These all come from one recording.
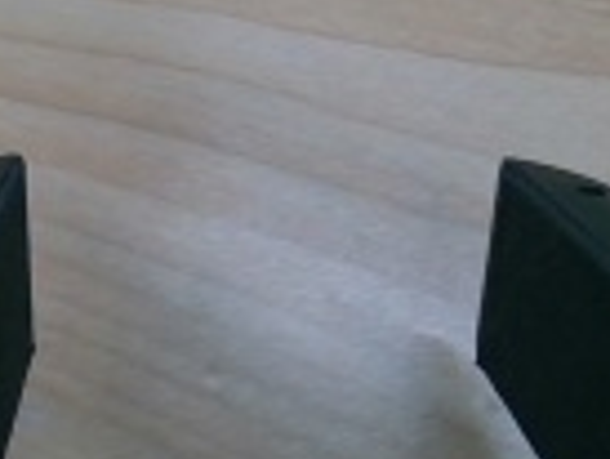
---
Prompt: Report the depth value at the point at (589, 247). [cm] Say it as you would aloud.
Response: nine centimetres

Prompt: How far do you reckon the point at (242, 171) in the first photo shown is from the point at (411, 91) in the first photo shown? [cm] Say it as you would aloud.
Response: three centimetres

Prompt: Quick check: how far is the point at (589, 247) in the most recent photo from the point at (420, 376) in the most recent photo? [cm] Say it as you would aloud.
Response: four centimetres

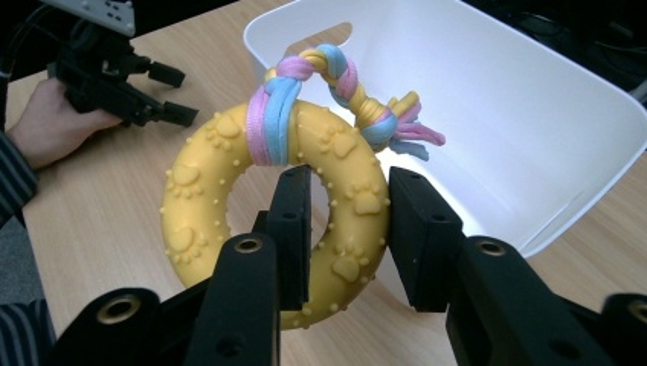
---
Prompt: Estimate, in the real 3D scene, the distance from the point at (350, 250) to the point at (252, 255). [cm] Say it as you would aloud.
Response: three centimetres

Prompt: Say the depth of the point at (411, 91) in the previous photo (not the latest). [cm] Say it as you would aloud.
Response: fourteen centimetres

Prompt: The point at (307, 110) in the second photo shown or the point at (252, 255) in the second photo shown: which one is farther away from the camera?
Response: the point at (307, 110) in the second photo shown

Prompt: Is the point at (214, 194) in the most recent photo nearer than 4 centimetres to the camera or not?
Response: no

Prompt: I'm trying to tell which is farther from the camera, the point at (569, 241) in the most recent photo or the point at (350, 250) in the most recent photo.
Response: the point at (569, 241) in the most recent photo

